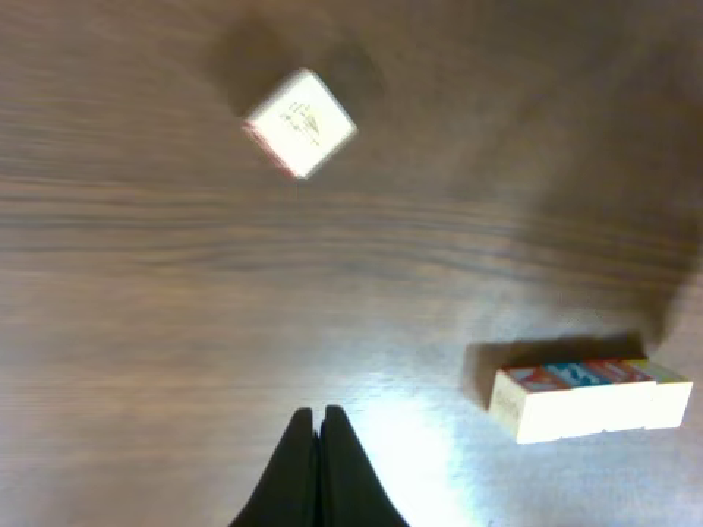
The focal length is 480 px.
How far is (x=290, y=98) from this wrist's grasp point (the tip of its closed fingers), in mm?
131

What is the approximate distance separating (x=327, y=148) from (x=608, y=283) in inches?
8.18

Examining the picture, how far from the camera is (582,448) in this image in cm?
33.0

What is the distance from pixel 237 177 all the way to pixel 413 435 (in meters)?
0.179

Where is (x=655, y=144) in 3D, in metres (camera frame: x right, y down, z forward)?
(0.176, -0.069, 0.284)

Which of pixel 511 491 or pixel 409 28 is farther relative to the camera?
pixel 511 491

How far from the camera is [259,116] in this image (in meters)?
0.180

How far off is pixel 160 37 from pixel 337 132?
0.082 m

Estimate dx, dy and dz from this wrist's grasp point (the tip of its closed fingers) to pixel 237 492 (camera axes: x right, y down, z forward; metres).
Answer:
(-0.055, 0.090, 0.158)

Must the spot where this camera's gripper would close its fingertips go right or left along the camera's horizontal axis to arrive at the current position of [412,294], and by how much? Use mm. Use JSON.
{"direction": "right", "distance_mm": 39}

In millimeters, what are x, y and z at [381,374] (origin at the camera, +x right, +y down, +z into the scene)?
(16, 61, 263)

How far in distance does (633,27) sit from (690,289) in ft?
0.568

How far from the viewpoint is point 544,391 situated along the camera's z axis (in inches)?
10.44

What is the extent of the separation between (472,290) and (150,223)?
0.561 ft

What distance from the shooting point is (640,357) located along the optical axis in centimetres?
32.6

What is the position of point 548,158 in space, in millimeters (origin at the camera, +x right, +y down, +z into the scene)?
(106, -57, 263)

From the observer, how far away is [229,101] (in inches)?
7.97

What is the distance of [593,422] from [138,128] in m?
0.286

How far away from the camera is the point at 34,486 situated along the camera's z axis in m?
0.216

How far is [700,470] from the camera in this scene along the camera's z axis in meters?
0.379

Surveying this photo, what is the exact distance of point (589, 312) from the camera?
0.300 metres

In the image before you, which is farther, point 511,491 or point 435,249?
point 511,491

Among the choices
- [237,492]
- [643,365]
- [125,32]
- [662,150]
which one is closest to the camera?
[125,32]

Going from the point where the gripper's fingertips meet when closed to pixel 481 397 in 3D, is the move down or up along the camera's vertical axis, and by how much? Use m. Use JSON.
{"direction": "down", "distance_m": 0.047}

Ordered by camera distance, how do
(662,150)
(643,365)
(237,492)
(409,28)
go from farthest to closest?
(643,365), (662,150), (237,492), (409,28)

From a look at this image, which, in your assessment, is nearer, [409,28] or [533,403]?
[409,28]

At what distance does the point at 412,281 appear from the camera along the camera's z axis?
254 millimetres
